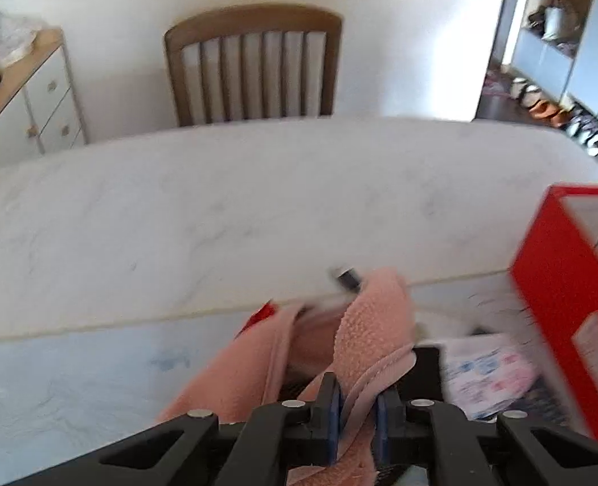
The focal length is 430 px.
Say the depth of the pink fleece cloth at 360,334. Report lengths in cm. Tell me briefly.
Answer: The pink fleece cloth at 360,334 sits about 12.9 cm away.
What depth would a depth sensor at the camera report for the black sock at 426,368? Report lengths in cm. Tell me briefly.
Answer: Somewhere near 28.3 cm.
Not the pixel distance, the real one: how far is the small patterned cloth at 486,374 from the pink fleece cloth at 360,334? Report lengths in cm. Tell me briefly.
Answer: Approximately 21.5 cm.
